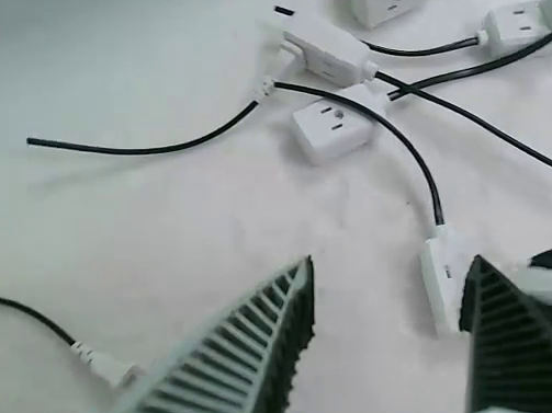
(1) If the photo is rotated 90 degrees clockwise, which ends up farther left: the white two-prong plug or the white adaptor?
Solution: the white two-prong plug
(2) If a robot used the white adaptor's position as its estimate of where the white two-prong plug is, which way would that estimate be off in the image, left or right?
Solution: left
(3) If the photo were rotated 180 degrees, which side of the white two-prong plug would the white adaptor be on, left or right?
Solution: right
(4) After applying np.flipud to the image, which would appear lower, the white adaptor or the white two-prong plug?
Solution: the white adaptor
